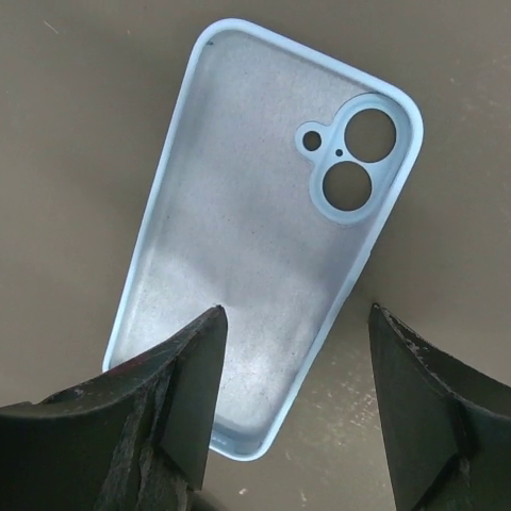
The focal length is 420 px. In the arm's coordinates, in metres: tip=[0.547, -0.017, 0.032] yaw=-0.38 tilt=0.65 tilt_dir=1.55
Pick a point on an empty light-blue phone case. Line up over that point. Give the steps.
Empty light-blue phone case: pixel (256, 245)
Where the gripper would land: (302, 309)
Offset right in the image ≈ -0.017 m
Offset up in the image ≈ 0.023 m
Image right, in the arm's axes = (cos(yaw), sin(yaw)) = (cos(-0.38), sin(-0.38)) = (0.929, -0.371)
Image up, in the arm's axes = (-sin(yaw), cos(yaw)) = (0.371, 0.929)
Move = offset right * image right + offset up * image up = -0.017 * (0.929, -0.371) + 0.023 * (0.371, 0.929) = (-0.007, 0.028) m
Goal = tip + move = (0.547, -0.017) + (-0.007, 0.028) = (0.540, 0.011) m
Length of the move = sqrt((-0.007)^2 + 0.028^2) = 0.029 m
Lined up before the move (within 0.02 m)? 0.029 >= 0.02, so no
